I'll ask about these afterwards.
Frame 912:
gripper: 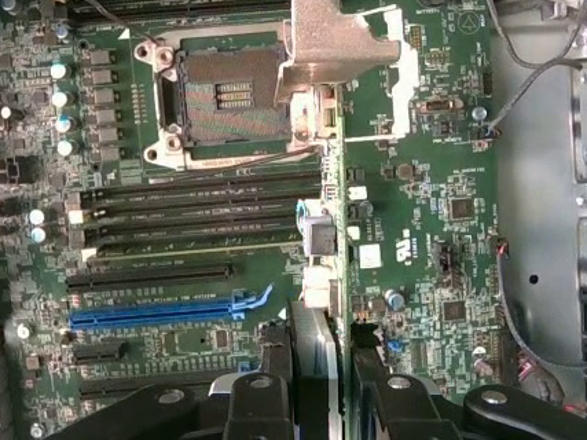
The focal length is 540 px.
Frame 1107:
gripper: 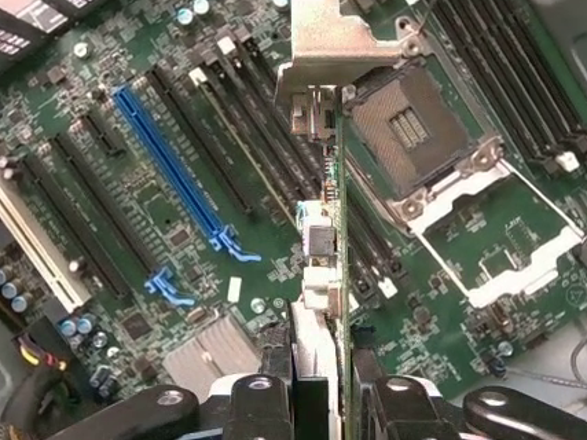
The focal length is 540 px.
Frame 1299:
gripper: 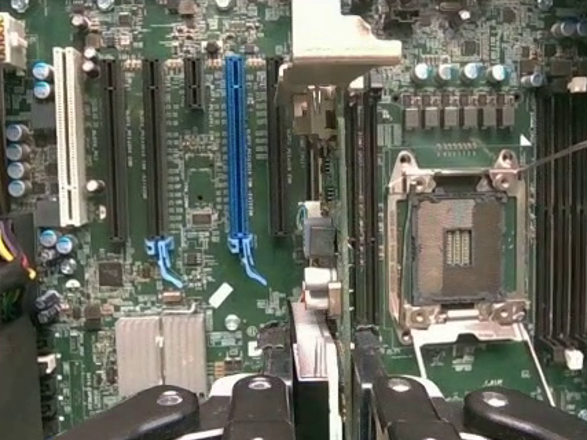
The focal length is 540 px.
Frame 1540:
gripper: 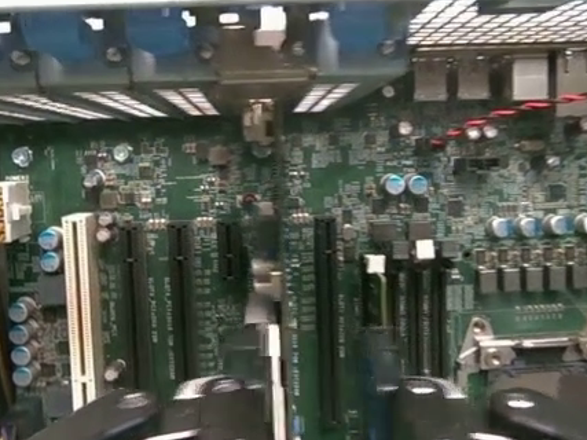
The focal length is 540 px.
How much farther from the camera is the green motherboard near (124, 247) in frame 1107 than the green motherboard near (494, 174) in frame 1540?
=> 54 mm.
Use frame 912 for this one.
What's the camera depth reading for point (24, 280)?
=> 303 mm.
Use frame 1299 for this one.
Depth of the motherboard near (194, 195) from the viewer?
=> 276 mm.
